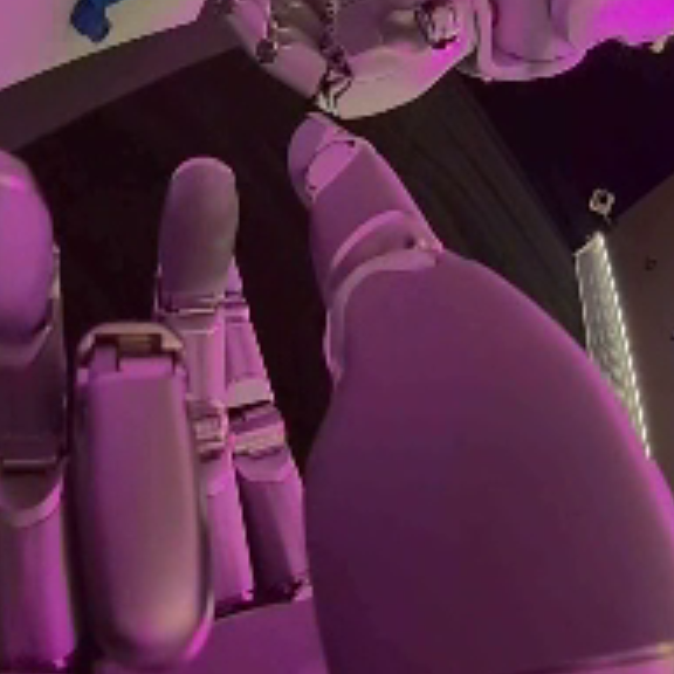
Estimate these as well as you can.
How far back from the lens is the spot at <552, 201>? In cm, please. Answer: 275 cm
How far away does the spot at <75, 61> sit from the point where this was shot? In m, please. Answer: 0.30 m
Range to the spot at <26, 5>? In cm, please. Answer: 20 cm
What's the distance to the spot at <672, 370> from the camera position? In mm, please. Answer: 1849 mm
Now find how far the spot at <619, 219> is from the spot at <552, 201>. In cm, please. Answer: 48 cm
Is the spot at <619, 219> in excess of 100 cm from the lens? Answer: yep
